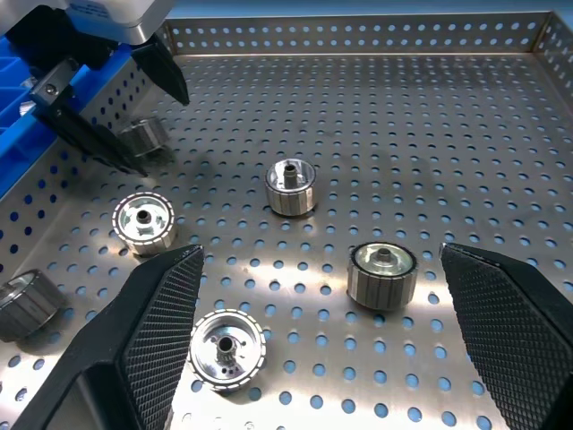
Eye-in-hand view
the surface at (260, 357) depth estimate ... 0.183 metres
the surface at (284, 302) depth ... 0.227 metres
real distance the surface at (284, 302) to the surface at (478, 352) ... 0.153 metres
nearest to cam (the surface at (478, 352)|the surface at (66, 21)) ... the surface at (478, 352)
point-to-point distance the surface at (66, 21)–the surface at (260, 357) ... 0.228 metres
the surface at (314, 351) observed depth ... 0.204 metres
